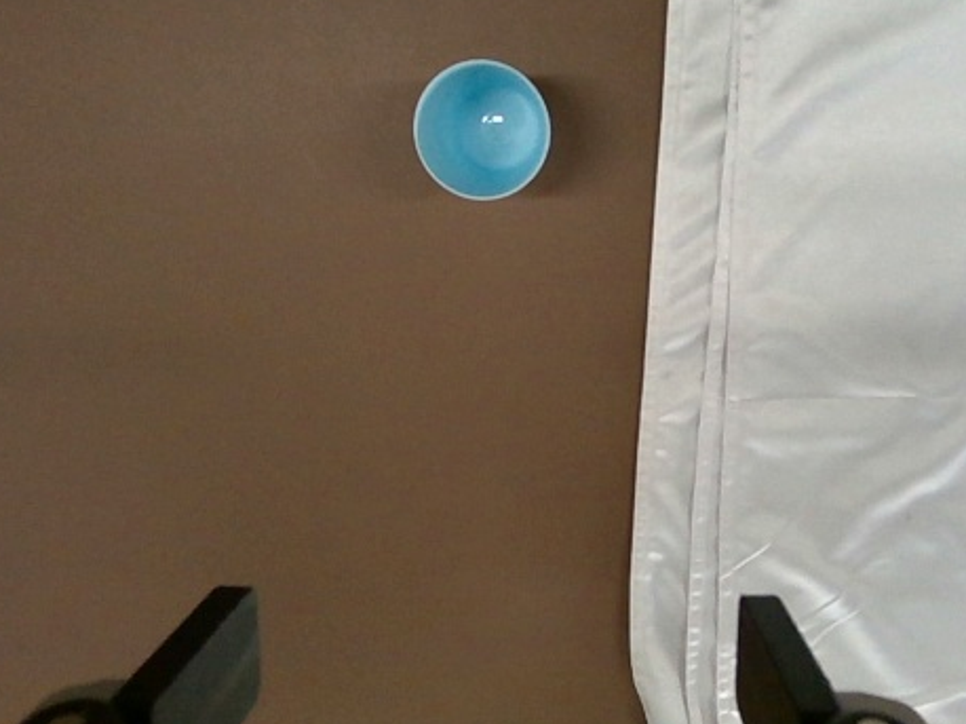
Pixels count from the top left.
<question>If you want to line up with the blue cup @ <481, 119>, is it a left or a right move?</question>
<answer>Left, judging by the image.</answer>
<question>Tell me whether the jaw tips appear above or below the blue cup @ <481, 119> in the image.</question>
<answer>The jaw tips appear below the blue cup @ <481, 119> in the image.</answer>
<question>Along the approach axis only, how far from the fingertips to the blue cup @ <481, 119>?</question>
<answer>Something like 362 mm.</answer>
